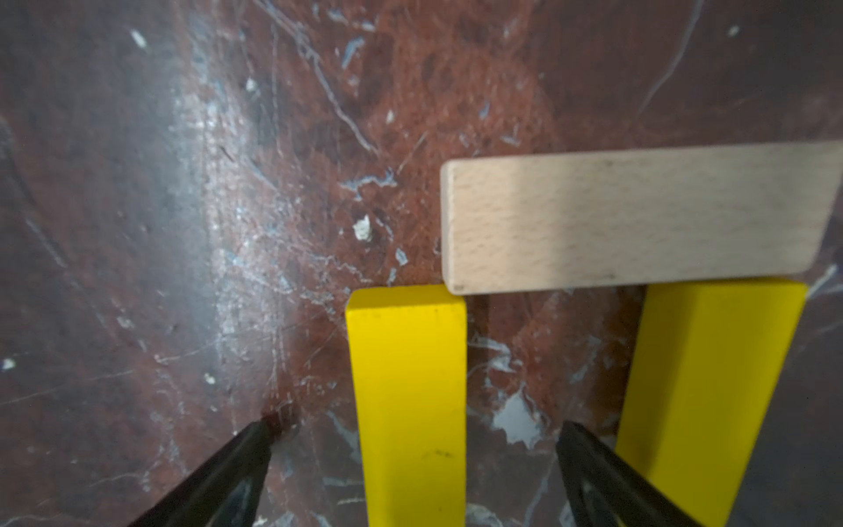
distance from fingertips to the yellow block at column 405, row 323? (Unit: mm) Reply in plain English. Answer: Estimated at 44 millimeters.
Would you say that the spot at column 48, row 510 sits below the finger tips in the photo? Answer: Yes.
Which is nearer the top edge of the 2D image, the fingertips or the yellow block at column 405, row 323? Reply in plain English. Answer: The yellow block at column 405, row 323 is closer to the top edge than the fingertips.
